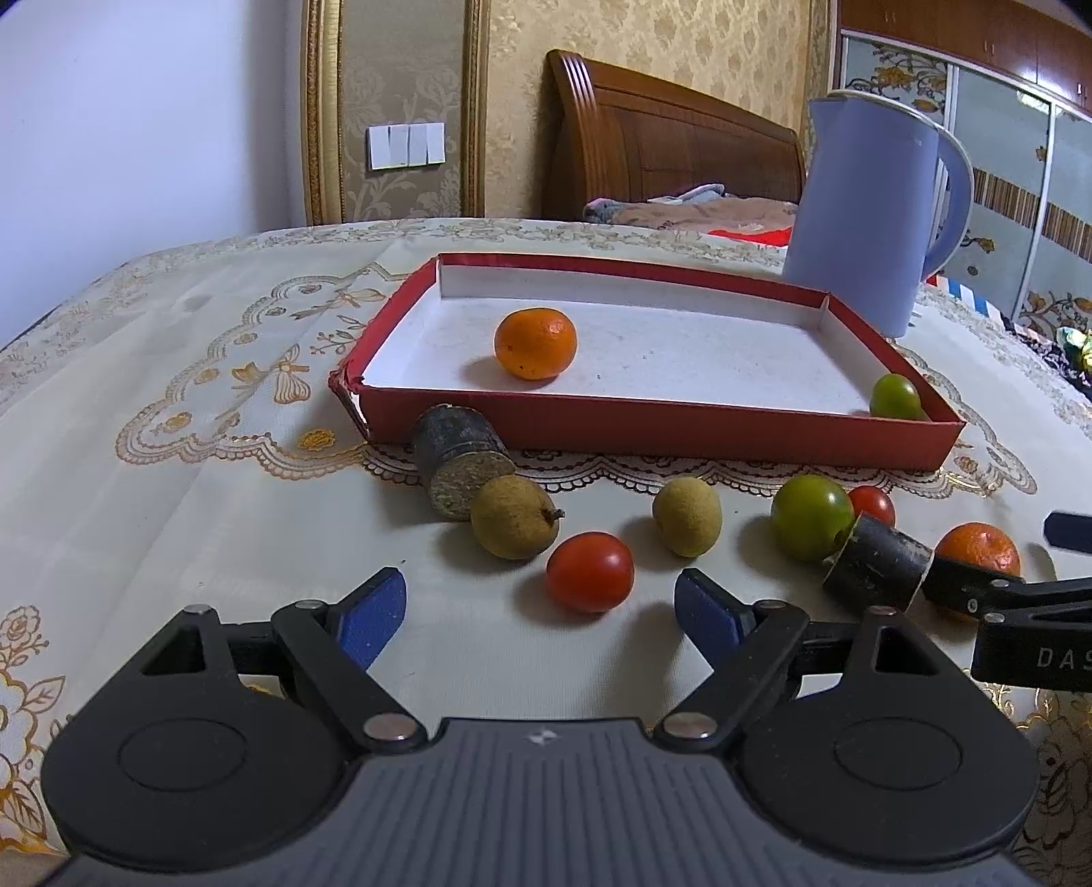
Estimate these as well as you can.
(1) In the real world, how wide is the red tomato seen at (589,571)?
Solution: roughly 2.7cm
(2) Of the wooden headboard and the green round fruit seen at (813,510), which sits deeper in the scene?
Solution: the wooden headboard
